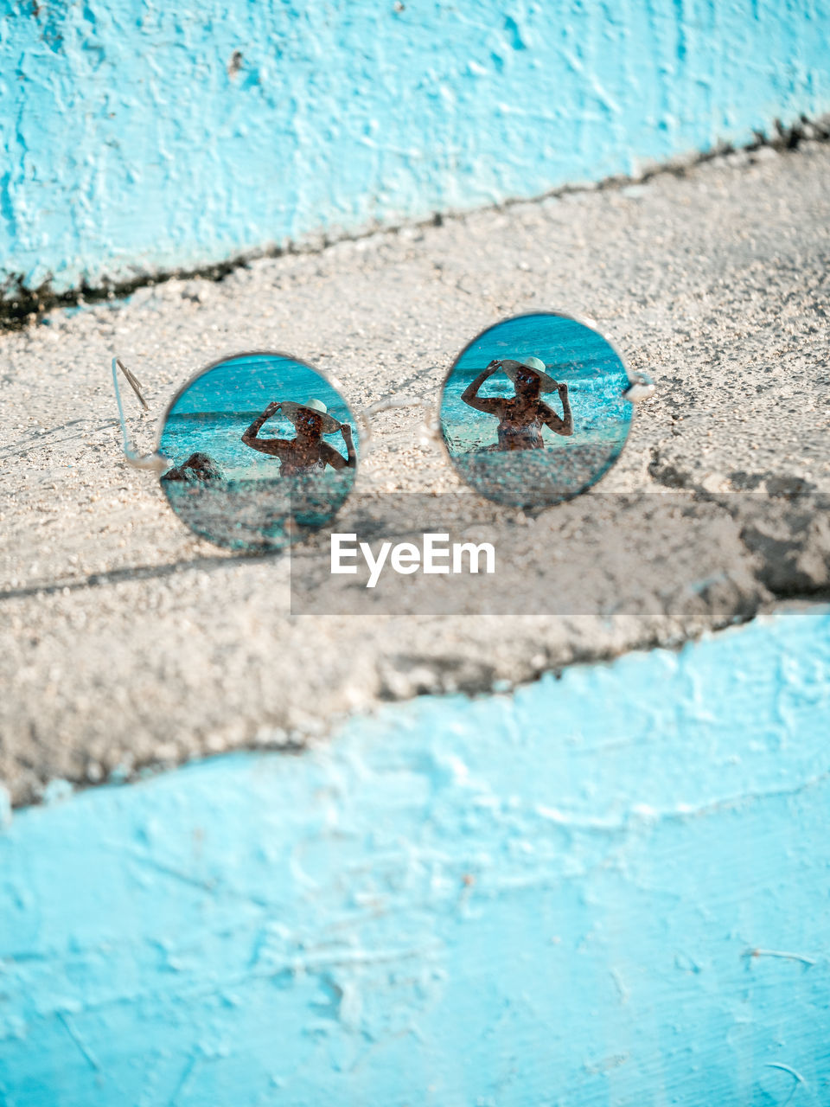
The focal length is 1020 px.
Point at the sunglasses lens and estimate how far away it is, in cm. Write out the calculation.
Location: (257, 453)
Opposite edges: (181, 519), (330, 387)
Size in the image = sqrt((330 - 181)^2 + (519 - 387)^2) = 199 px
Real size: about 5.1 cm
Depth = focal length * real size / size in the image = 1020 * 5.1 / 199 = 26.1 cm
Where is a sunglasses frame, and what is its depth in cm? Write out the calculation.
Location: (360, 418)
Opposite edges: (121, 418), (652, 382)
Size in the image = sqrt((652 - 121)^2 + (418 - 382)^2) = 532 px
Real size: about 14.0 cm
Depth = focal length * real size / size in the image = 1020 * 14.0 / 532 = 26.8 cm
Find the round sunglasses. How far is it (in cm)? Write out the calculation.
Location: (311, 436)
Opposite edges: (130, 463), (652, 392)
Size in the image = sqrt((652 - 130)^2 + (463 - 392)^2) = 527 px
Real size: about 13.6 cm
Depth = focal length * real size / size in the image = 1020 * 13.6 / 527 = 26.3 cm
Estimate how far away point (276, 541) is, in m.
0.24
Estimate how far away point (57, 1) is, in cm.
33.0
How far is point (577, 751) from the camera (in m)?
0.21
